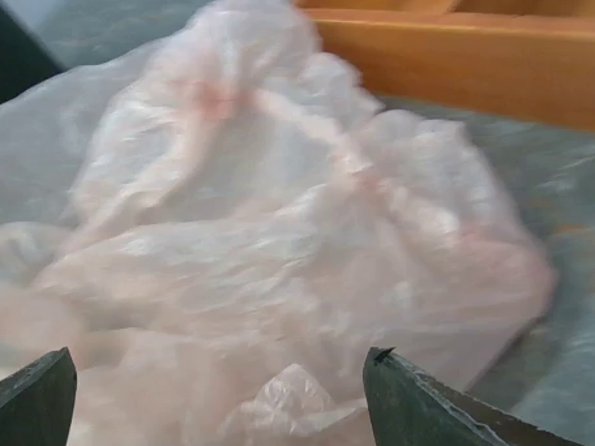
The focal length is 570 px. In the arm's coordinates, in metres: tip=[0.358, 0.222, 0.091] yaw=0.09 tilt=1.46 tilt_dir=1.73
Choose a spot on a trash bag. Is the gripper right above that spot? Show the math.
Trash bag: pixel (136, 168)
Where the gripper would land: (279, 402)
Offset right in the image ~ -0.060 m
Offset up in the image ~ 0.119 m
Image right, in the arm's axes = (cos(yaw), sin(yaw)) = (cos(0.09), sin(0.09)) = (0.996, 0.090)
Image up, in the arm's axes = (-sin(yaw), cos(yaw)) = (-0.090, 0.996)
Move = offset right * image right + offset up * image up = -0.060 * (0.996, 0.090) + 0.119 * (-0.090, 0.996) = (-0.070, 0.113) m
Target = tip + move = (0.358, 0.222) + (-0.070, 0.113) = (0.288, 0.335) m
Distance to move = sqrt((-0.070)**2 + 0.113**2) = 0.133 m
Lined up (within 0.02 m)? 0.133 >= 0.02, so no
